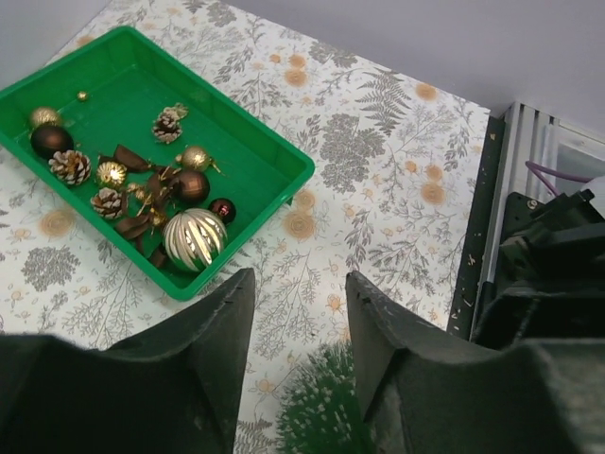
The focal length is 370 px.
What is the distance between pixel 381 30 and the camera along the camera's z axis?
2.158ft

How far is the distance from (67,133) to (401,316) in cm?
54.2

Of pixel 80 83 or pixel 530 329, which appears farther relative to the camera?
pixel 80 83

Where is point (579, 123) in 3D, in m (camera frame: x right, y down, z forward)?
(0.513, -0.200, 0.680)

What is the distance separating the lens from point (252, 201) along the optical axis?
52.0cm

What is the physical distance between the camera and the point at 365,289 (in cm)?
11.7

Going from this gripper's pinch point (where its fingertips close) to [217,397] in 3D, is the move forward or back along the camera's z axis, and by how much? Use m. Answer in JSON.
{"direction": "back", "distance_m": 0.057}

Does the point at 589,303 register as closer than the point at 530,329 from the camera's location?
Yes

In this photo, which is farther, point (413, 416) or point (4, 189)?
point (4, 189)

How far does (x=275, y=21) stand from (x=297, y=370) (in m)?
0.639

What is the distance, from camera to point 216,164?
0.531 meters

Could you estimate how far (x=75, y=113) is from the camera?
0.538 m

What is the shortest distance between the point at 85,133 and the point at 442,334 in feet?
1.920

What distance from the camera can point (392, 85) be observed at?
2.176 feet

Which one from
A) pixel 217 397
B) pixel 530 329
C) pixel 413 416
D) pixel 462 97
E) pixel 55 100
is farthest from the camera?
pixel 462 97

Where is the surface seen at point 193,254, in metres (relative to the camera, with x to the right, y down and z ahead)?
(-0.125, 0.027, 0.415)

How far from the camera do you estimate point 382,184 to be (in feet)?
1.866

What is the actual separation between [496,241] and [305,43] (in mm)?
478

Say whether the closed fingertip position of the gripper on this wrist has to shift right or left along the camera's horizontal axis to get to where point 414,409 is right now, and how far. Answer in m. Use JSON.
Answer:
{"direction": "right", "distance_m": 0.021}

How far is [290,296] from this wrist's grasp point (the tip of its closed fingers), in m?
0.332

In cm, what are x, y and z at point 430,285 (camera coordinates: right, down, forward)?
(17.6, 7.6, 51.0)

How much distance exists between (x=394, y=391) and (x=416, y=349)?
0.013 m

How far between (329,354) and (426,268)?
0.617 feet

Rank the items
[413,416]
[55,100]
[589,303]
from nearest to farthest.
1. [413,416]
2. [589,303]
3. [55,100]

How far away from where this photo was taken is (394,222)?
1.784ft

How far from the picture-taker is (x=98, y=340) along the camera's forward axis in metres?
0.420

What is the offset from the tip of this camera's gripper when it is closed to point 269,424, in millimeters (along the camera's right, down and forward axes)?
(-36, 198, 261)
